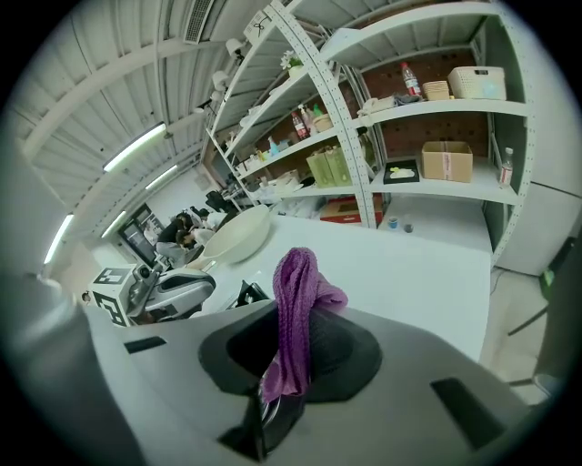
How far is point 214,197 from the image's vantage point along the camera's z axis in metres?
3.180

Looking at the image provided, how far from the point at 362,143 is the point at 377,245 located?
1021 millimetres

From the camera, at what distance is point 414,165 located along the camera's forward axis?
2.235ft

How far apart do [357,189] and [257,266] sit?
0.846 metres

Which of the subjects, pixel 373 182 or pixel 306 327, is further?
pixel 373 182

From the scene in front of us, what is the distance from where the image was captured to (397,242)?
24.3 cm

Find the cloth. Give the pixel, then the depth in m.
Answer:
(296,309), 0.087 m

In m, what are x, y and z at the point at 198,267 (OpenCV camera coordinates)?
(-0.322, 0.117, 0.415)

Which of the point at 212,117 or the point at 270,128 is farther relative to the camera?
the point at 212,117

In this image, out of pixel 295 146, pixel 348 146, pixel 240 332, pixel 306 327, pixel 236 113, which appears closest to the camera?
pixel 240 332

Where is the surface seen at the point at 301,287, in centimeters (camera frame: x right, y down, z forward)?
(0.7, 3.8, 9.3)

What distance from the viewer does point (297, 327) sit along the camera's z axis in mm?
83

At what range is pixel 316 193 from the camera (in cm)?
120.5

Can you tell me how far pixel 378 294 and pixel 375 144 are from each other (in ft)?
4.448

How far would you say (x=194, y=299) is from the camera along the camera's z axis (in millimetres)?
154

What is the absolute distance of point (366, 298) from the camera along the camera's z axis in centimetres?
20.0

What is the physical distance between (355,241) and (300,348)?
0.271 meters

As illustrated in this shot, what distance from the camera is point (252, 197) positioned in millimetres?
2231
